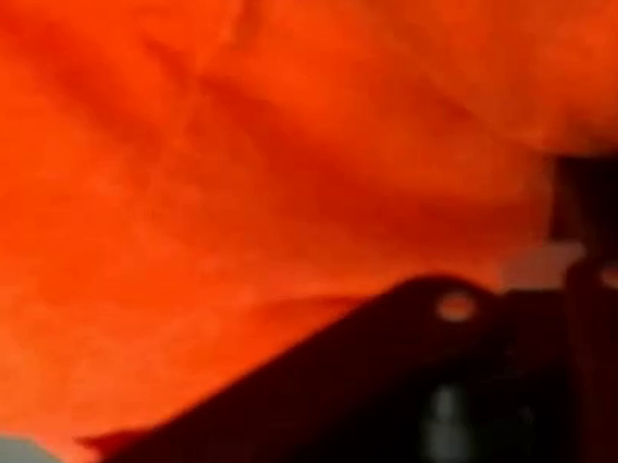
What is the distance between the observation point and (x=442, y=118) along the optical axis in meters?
0.16

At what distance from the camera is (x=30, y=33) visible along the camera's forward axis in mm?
172

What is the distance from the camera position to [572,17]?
14.2cm

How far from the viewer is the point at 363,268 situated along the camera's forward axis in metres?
0.17

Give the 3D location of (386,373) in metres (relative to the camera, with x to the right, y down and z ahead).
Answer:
(0.007, 0.013, 0.108)

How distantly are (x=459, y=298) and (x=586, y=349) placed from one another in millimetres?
17

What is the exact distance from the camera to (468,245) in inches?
6.53

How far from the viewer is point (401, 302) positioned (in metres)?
0.12

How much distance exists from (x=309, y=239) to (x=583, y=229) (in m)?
0.04

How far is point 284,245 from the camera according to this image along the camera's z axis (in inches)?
6.59

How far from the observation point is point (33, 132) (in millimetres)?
174

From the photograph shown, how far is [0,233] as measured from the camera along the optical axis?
0.582 ft

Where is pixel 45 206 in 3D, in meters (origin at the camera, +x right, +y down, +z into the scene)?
(-0.039, -0.004, 0.176)

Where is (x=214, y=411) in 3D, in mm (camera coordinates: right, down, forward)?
(-8, 16, 104)
